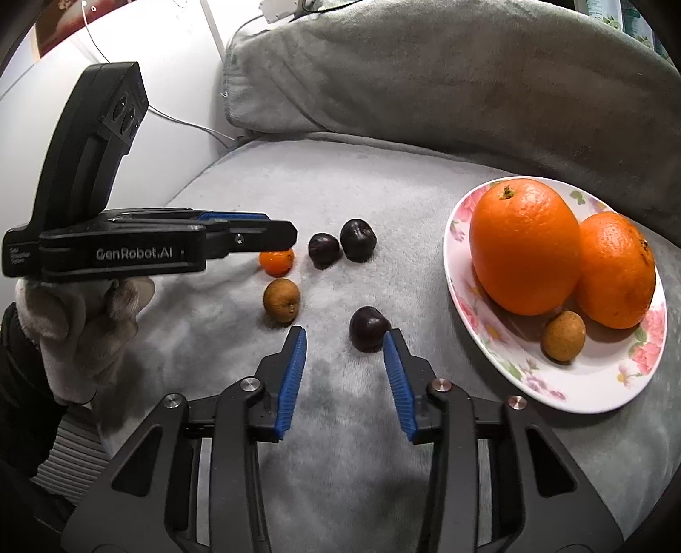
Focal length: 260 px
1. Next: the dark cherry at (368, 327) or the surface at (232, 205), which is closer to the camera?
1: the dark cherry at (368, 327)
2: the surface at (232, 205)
1
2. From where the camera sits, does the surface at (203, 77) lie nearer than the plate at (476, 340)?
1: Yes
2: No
2
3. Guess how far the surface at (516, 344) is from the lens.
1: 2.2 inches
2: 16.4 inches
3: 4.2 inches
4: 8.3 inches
3
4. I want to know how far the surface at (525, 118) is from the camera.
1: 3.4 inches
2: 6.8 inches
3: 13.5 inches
2
